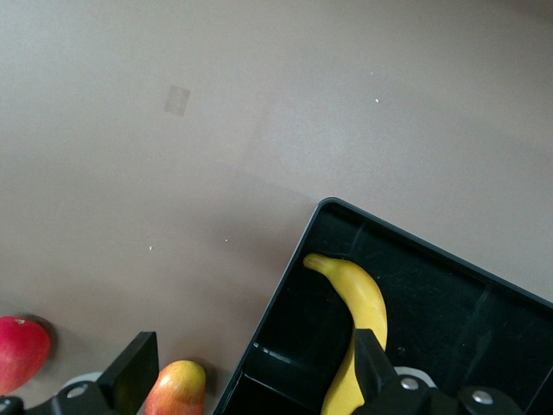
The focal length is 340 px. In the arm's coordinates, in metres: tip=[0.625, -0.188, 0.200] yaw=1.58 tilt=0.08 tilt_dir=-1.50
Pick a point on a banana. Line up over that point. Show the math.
Banana: at (350, 280)
Going straight down, the gripper lands at: (285, 249)
Gap right in the image: about 0.067 m
Gap up in the image: about -0.025 m
Image right, in the arm's axes = (cos(yaw), sin(yaw)) = (cos(1.58), sin(1.58)) = (-0.009, 1.000)
Image up, in the arm's axes = (-sin(yaw), cos(yaw)) = (-1.000, -0.009)
Move = gap right * image right + gap up * image up = 0.067 * (-0.009, 1.000) + (-0.025) * (-1.000, -0.009) = (0.024, 0.067) m
Goal = tip + move = (0.625, -0.188) + (0.024, 0.067) = (0.649, -0.121) m
Distance to move = sqrt(0.024^2 + 0.067^2) = 0.071 m
Already lined up (within 0.02 m)? 0.071 >= 0.02, so no
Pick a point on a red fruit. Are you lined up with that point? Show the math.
Red fruit: at (23, 339)
Going straight down, the gripper lands at: (285, 249)
Gap right in the image: about -0.280 m
Gap up in the image: about -0.088 m
Image right, in the arm's axes = (cos(yaw), sin(yaw)) = (cos(1.58), sin(1.58)) = (-0.009, 1.000)
Image up, in the arm's axes = (-sin(yaw), cos(yaw)) = (-1.000, -0.009)
Move = gap right * image right + gap up * image up = -0.280 * (-0.009, 1.000) + (-0.088) * (-1.000, -0.009) = (0.091, -0.279) m
Goal = tip + move = (0.625, -0.188) + (0.091, -0.279) = (0.716, -0.467) m
Distance to move = sqrt(0.091^2 + (-0.279)^2) = 0.293 m
Lined up (within 0.02 m)? 0.293 >= 0.02, so no
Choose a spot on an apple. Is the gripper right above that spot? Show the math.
Apple: at (177, 392)
Going straight down, the gripper lands at: (285, 249)
Gap right in the image: about -0.111 m
Gap up in the image: about -0.140 m
Image right, in the arm's axes = (cos(yaw), sin(yaw)) = (cos(1.58), sin(1.58)) = (-0.009, 1.000)
Image up, in the arm's axes = (-sin(yaw), cos(yaw)) = (-1.000, -0.009)
Move = gap right * image right + gap up * image up = -0.111 * (-0.009, 1.000) + (-0.140) * (-1.000, -0.009) = (0.141, -0.110) m
Goal = tip + move = (0.625, -0.188) + (0.141, -0.110) = (0.766, -0.298) m
Distance to move = sqrt(0.141^2 + (-0.110)^2) = 0.179 m
Lined up (within 0.02 m)? 0.179 >= 0.02, so no
